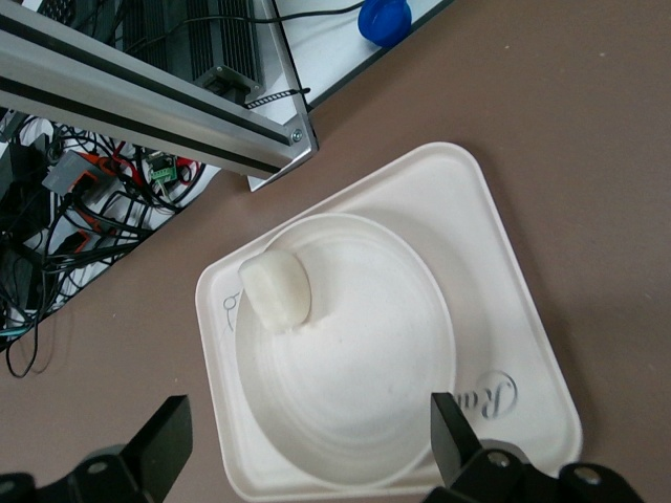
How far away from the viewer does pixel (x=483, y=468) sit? 10.0 cm.
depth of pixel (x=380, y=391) 30.0 cm.
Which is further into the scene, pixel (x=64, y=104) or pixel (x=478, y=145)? Pixel (x=478, y=145).
